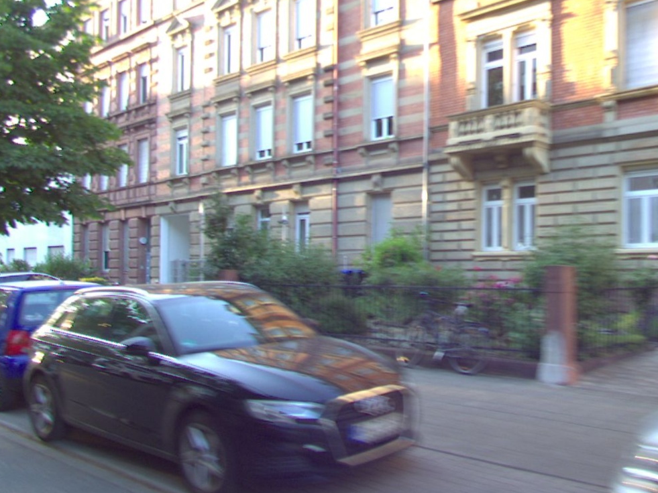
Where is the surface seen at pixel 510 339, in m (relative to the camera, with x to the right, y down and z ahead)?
(2.81, 1.40, 10.10)

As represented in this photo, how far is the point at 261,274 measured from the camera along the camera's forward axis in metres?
13.8

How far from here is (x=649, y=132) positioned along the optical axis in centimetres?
1419

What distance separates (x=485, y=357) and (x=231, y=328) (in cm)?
395

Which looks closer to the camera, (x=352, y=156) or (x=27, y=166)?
(x=27, y=166)

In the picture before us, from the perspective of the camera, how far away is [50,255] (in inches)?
1529

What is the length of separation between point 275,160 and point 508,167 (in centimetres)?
965

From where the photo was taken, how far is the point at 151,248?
30454mm

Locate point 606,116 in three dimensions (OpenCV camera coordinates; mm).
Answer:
(6468, -2950, 15101)

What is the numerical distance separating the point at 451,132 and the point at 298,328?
12.4 m

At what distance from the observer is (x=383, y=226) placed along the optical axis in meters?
20.7

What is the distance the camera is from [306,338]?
18.9 ft

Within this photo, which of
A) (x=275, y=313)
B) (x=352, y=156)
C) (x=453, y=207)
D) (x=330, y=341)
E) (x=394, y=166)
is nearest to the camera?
(x=330, y=341)

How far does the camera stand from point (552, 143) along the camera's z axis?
15.9 m

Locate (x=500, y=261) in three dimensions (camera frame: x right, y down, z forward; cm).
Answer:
(448, 37, 1702)

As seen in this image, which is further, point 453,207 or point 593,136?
point 453,207

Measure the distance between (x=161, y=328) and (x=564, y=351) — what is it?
211 inches

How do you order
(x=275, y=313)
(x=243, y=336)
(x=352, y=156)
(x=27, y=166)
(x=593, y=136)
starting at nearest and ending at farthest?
1. (x=275, y=313)
2. (x=243, y=336)
3. (x=27, y=166)
4. (x=593, y=136)
5. (x=352, y=156)

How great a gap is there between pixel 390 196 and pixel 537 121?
5743 mm

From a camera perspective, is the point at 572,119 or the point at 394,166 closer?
the point at 572,119

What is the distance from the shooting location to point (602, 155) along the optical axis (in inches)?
594

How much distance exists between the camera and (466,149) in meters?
17.0

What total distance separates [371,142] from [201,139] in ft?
31.0
